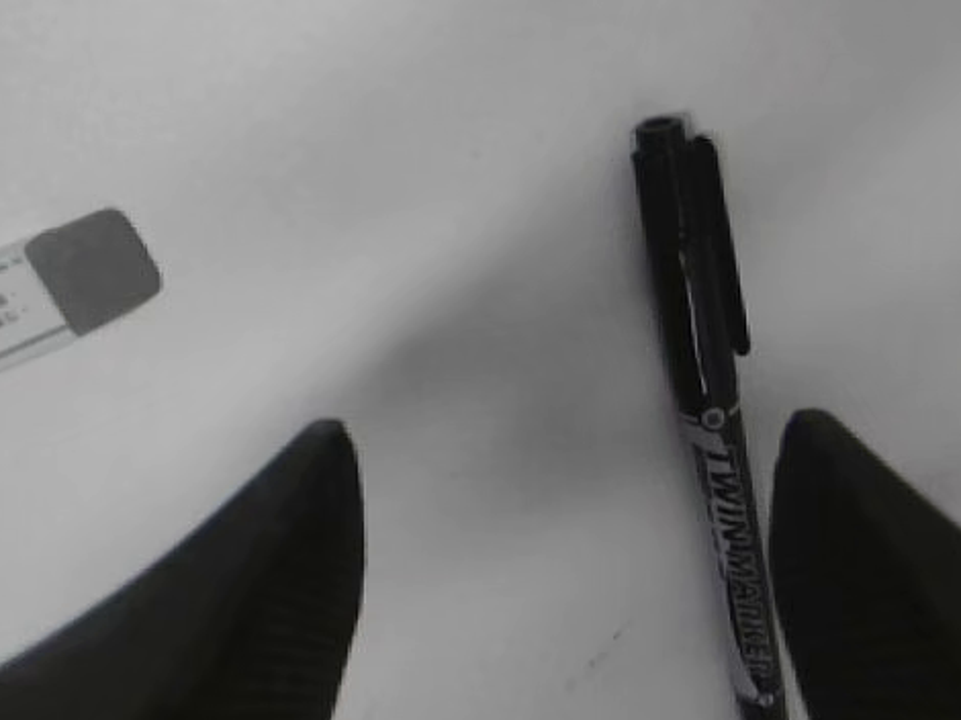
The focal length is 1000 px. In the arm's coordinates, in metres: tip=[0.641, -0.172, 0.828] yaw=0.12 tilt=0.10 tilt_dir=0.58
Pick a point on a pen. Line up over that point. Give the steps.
Pen: pixel (677, 172)
Where the gripper would land: (542, 331)
Offset right in the picture ≈ 0.021 m
Offset up in the picture ≈ 0.029 m
Picture right, in the arm's axes = (cos(yaw), sin(yaw)) = (cos(0.12), sin(0.12)) = (0.993, 0.120)
Picture up, in the arm's axes = (-sin(yaw), cos(yaw)) = (-0.120, 0.993)
Move = offset right · picture right + offset up · picture up = 0.021 · (0.993, 0.120) + 0.029 · (-0.120, 0.993) = (0.017, 0.031) m
Goal = tip + move = (0.641, -0.172) + (0.017, 0.031) = (0.658, -0.141) m
Distance to move = √(0.017² + 0.031²) = 0.035 m
Lined up to begin with (within 0.02 m)? 0.035 ≥ 0.02, so no
